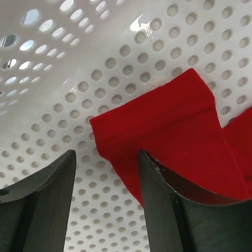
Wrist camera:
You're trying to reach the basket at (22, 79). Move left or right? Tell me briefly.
The basket at (22, 79) is positioned to the gripper's left.
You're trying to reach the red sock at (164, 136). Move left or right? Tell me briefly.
The red sock at (164, 136) is positioned to the gripper's right.
